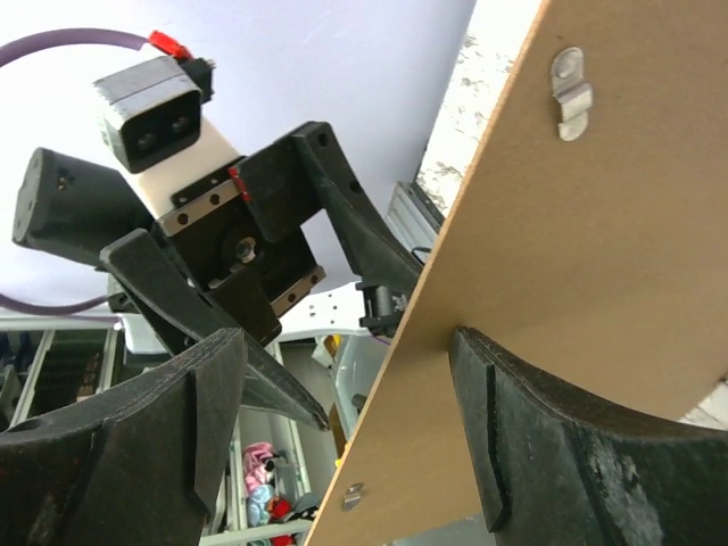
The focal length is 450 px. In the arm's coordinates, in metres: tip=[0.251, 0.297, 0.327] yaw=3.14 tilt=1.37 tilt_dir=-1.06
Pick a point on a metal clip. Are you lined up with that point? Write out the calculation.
Metal clip: at (572, 91)
Where the gripper would land if lowered vertically: (592, 333)
Offset right in the picture ≈ 0.072 m, after correcting for the viewing angle (in raw pixels, the point is left of the landing spot)
Offset up in the picture ≈ 0.055 m
Picture right, in the arm's axes = (cos(yaw), sin(yaw)) = (cos(3.14), sin(3.14)) = (-1.000, 0.002)
Picture up, in the arm's axes = (-sin(yaw), cos(yaw)) = (-0.002, -1.000)
Move = offset right × picture right + offset up × picture up = 0.072 × (-1.000, 0.002) + 0.055 × (-0.002, -1.000) = (-0.072, -0.055) m
New position = tip + move = (0.251, 0.297) + (-0.072, -0.055) = (0.179, 0.242) m
Length of the move = √((-0.072)² + (-0.055)²) = 0.091 m
Lined up (within 0.02 m)? 0.091 ≥ 0.02, so no
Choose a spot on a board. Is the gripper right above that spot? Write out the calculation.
Board: at (582, 253)
Where the gripper would land if lowered vertically: (592, 333)
Offset right in the picture ≈ 0.035 m, after correcting for the viewing angle (in raw pixels, the point is left of the landing spot)
Offset up in the picture ≈ 0.026 m
Picture right, in the arm's axes = (cos(yaw), sin(yaw)) = (cos(3.14), sin(3.14)) = (-1.000, 0.002)
Picture up, in the arm's axes = (-sin(yaw), cos(yaw)) = (-0.002, -1.000)
Move = offset right × picture right + offset up × picture up = 0.035 × (-1.000, 0.002) + 0.026 × (-0.002, -1.000) = (-0.035, -0.026) m
New position = tip + move = (0.251, 0.297) + (-0.035, -0.026) = (0.216, 0.271) m
Length of the move = √((-0.035)² + (-0.026)²) = 0.044 m
Lined up (within 0.02 m)? 0.044 ≥ 0.02, so no
